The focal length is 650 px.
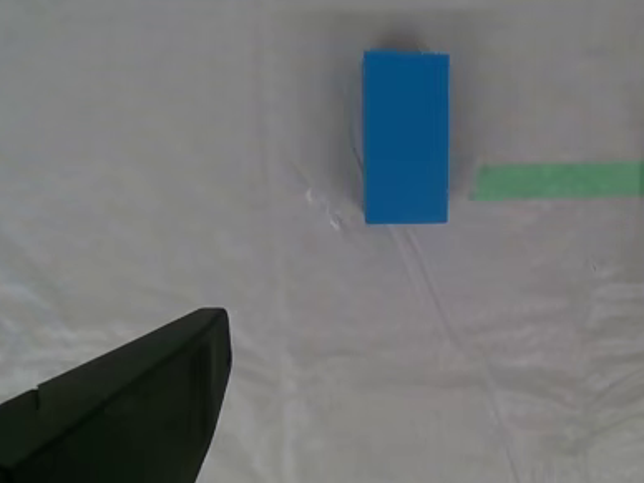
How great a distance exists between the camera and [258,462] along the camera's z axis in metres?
0.375

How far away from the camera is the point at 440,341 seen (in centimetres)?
35.6

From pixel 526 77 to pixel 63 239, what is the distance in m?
0.253

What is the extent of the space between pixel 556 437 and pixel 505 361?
5.7 cm

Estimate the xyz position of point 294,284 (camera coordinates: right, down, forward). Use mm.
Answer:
(-14, 23, 351)

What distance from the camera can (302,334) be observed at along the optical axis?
1.169 ft

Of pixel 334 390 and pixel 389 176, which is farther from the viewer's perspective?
pixel 334 390

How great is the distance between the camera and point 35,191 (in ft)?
1.154

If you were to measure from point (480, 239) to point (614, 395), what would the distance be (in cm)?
12.4

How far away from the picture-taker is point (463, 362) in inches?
14.11

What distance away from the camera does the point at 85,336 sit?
0.363 m

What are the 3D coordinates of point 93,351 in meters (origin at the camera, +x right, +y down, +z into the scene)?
(-0.119, 0.058, 0.364)

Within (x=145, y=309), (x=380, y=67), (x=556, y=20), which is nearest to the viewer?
(x=380, y=67)

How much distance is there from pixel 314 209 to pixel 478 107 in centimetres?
10.1

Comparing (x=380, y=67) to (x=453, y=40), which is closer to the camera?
(x=380, y=67)

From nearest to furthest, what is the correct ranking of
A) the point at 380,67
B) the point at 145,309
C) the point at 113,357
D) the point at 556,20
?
the point at 113,357 → the point at 380,67 → the point at 556,20 → the point at 145,309

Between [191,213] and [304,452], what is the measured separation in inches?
5.75

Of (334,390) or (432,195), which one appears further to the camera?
(334,390)

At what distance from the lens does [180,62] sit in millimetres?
336

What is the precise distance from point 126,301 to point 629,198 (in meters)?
0.275

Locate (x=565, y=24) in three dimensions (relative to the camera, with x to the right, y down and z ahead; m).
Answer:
(0.125, -0.112, 0.321)

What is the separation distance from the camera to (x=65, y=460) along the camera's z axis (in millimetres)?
69

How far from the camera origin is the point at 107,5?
0.335m
